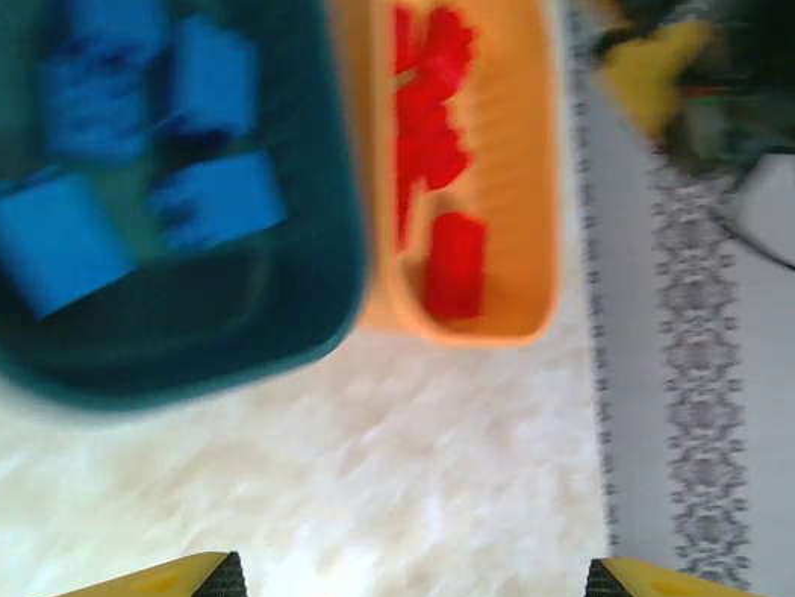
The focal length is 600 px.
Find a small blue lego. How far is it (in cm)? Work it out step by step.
Pixel: (211, 73)
Opposite edges: (161, 76), (258, 80)
Size in the image = sqrt((258 - 161)^2 + (80 - 76)^2) = 97 px
True size: about 4.0 cm
Depth = focal length * true size / size in the image = 600 * 4.0 / 97 = 24.7 cm
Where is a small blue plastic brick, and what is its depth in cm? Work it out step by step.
Pixel: (52, 237)
Opposite edges: (5, 264), (99, 207)
Size in the image = sqrt((99 - 5)^2 + (264 - 207)^2) = 110 px
True size: about 3.6 cm
Depth = focal length * true size / size in the image = 600 * 3.6 / 110 = 19.6 cm
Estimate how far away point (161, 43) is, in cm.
23.2
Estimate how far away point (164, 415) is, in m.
0.266
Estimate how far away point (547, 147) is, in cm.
39.7
